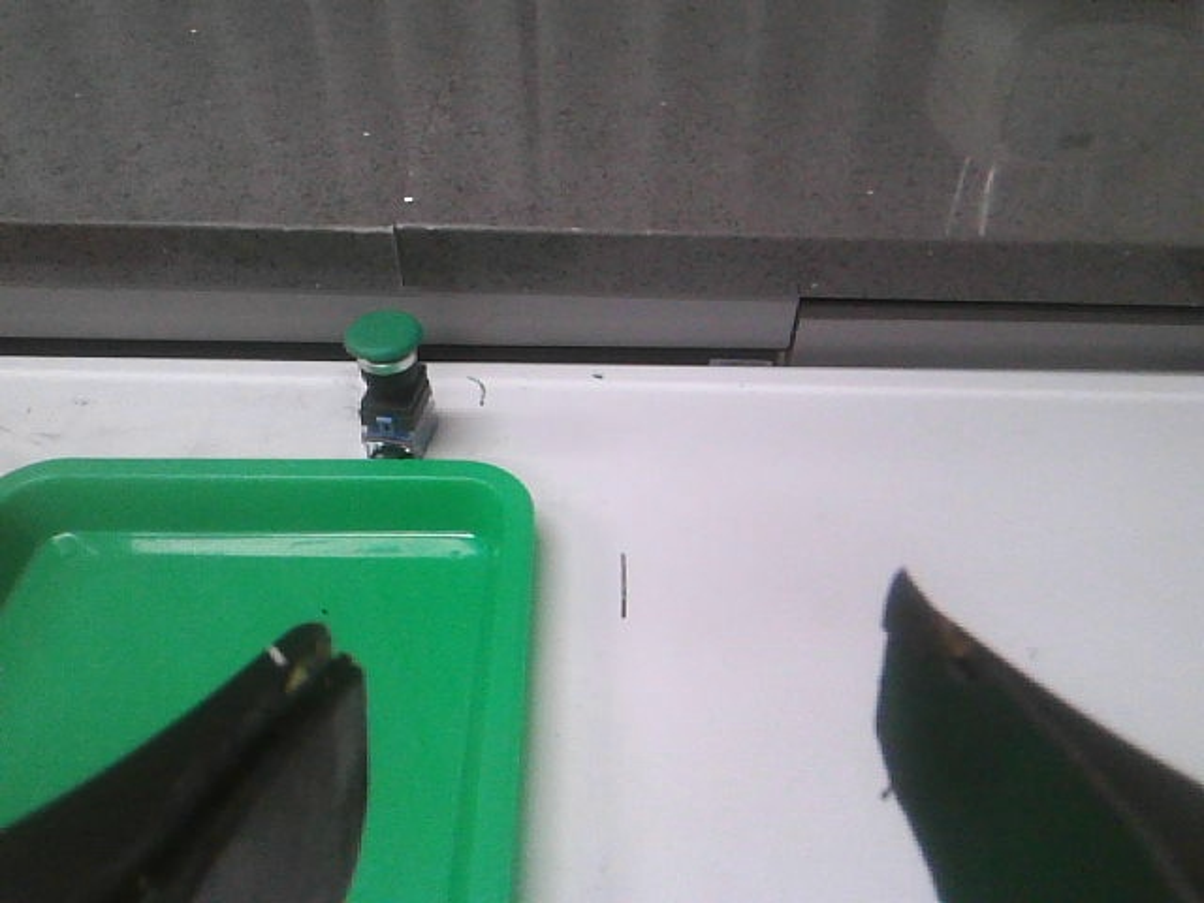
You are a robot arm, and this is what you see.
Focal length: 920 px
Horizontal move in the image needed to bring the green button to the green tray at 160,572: left.
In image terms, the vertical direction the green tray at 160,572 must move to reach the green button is up.
